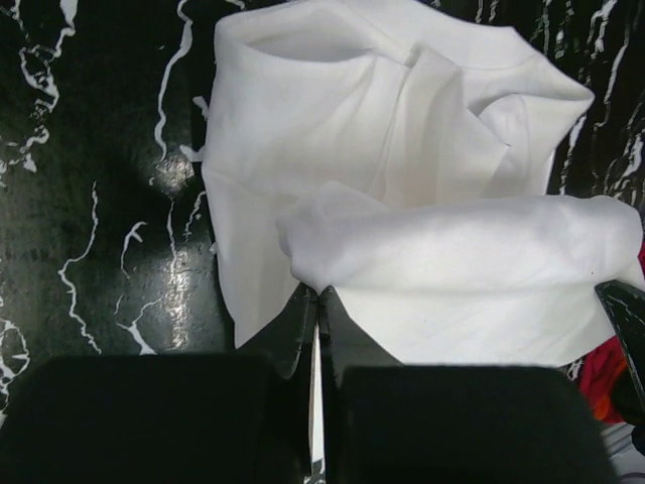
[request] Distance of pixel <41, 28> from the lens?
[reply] It's 145 millimeters away.
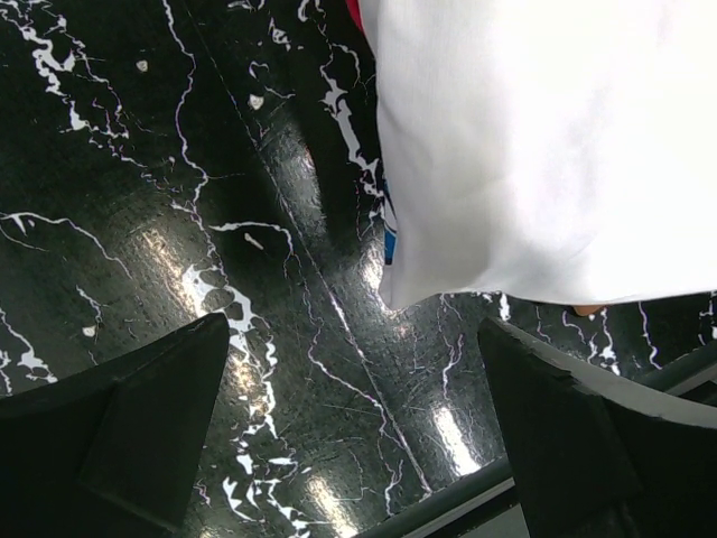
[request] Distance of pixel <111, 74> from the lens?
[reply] It's 184 millimeters away.
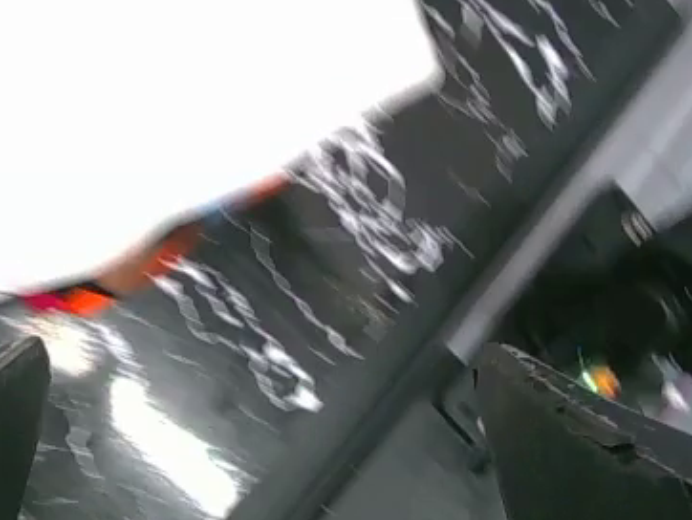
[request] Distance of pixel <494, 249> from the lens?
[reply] It's 472 millimeters away.
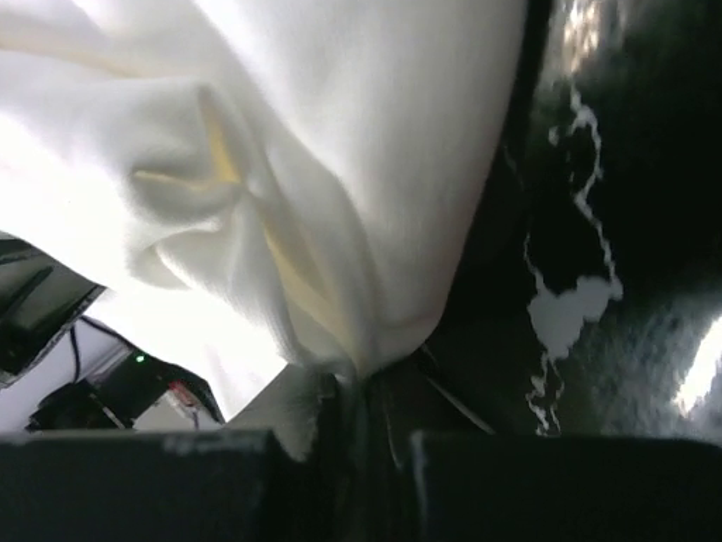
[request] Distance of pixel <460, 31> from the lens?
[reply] It's 72 millimeters away.
